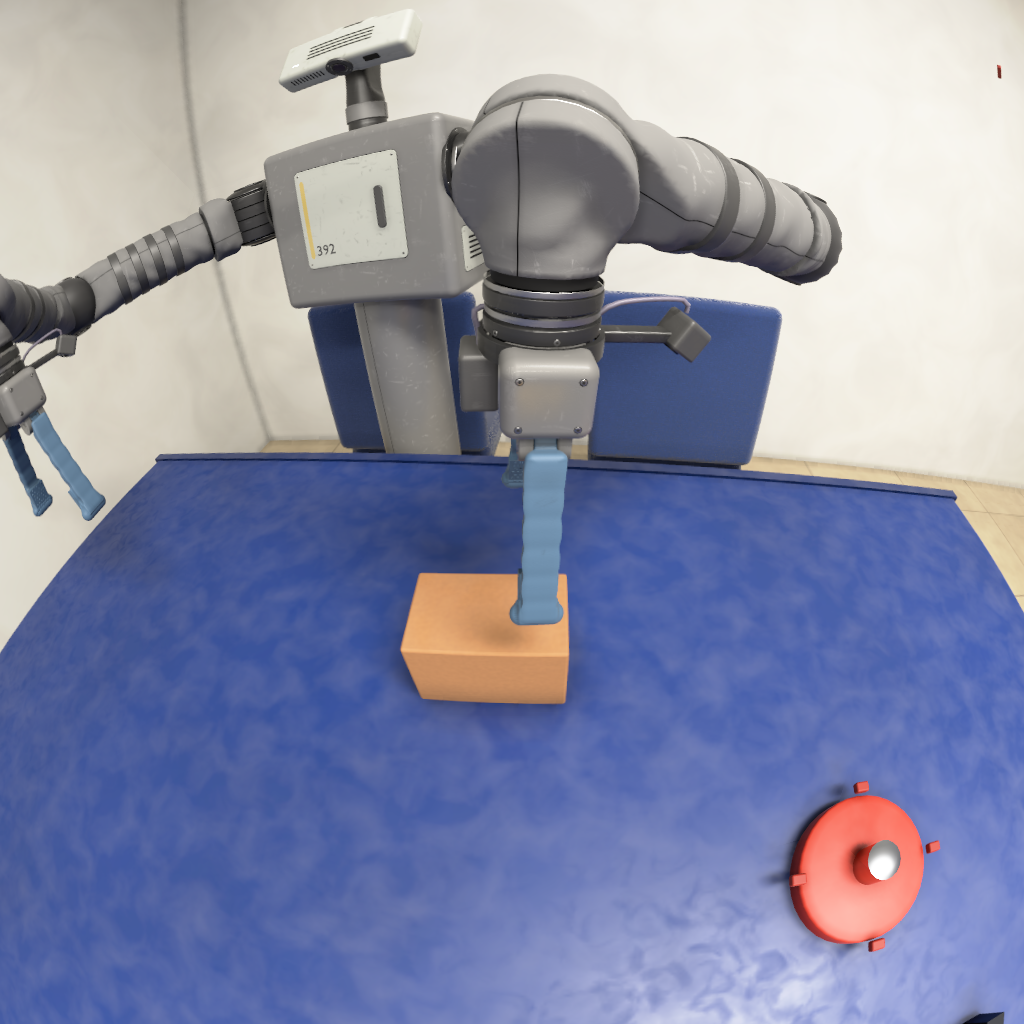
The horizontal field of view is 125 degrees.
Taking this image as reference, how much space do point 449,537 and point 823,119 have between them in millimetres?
2009

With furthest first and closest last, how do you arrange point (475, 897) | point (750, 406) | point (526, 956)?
point (750, 406) → point (475, 897) → point (526, 956)

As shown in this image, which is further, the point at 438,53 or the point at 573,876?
the point at 438,53

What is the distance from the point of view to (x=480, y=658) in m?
0.371

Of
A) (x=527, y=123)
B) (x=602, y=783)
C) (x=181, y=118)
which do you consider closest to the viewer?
(x=527, y=123)

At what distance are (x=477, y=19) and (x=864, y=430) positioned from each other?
246.6 centimetres

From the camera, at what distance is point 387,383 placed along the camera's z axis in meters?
0.765

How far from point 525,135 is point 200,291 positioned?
234.6cm

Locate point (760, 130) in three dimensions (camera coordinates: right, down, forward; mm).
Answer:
(915, -1405, 1155)

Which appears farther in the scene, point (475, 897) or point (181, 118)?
point (181, 118)

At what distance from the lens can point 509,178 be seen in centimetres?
16.3

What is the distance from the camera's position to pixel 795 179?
1.243m

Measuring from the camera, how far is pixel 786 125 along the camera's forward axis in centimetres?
111.1

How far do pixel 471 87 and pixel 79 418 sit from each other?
6.211 feet

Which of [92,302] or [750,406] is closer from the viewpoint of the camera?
[92,302]

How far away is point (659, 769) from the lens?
35.9cm

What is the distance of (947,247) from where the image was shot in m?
1.177

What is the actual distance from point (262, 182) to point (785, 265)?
775 millimetres

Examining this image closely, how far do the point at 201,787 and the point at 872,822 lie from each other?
2.059 feet

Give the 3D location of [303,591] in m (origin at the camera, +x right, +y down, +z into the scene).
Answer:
(-0.261, 0.099, 0.544)

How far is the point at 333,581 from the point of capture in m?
0.556

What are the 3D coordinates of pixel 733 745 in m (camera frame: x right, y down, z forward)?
(0.205, 0.216, 0.366)

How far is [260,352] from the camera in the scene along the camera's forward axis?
209.4 cm
